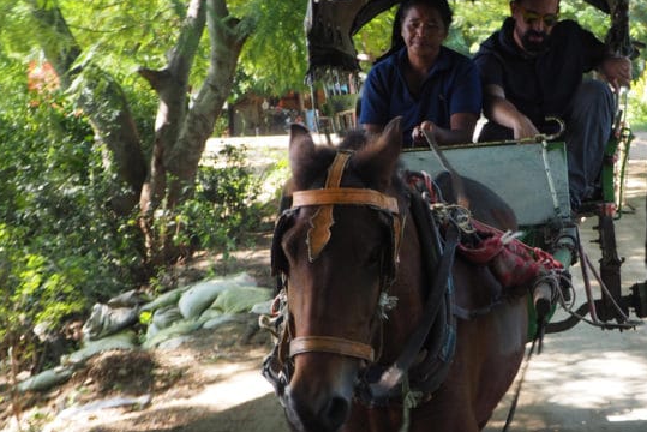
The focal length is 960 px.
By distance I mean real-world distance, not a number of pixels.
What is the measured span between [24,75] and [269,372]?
6.52m

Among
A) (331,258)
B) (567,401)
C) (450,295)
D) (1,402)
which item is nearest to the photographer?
(331,258)

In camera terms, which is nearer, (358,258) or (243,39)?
(358,258)

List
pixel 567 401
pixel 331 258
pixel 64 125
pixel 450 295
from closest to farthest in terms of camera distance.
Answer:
pixel 331 258
pixel 450 295
pixel 567 401
pixel 64 125

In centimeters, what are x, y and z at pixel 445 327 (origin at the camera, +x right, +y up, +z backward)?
(39, -35, -300)

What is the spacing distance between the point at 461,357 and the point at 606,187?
2.26m

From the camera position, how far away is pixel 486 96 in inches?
207

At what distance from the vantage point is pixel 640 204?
48.1 ft

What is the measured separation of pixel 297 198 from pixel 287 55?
25.3 feet

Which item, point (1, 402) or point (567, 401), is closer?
point (567, 401)

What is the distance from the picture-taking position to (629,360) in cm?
675

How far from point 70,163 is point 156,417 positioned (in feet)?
17.4

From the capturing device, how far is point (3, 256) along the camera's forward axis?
24.6ft

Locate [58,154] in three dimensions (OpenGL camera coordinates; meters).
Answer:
(-2.74, 0.63, -10.37)

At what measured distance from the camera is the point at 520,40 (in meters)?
5.55

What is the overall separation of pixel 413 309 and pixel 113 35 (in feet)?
25.4

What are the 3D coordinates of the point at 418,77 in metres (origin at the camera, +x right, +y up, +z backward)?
(0.50, 0.72, -5.06)

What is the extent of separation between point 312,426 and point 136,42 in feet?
28.4

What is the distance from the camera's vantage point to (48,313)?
855 centimetres

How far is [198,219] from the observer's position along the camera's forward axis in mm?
11410

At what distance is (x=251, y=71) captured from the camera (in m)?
12.6

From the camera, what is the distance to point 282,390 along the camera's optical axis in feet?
9.59

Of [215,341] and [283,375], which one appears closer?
[283,375]
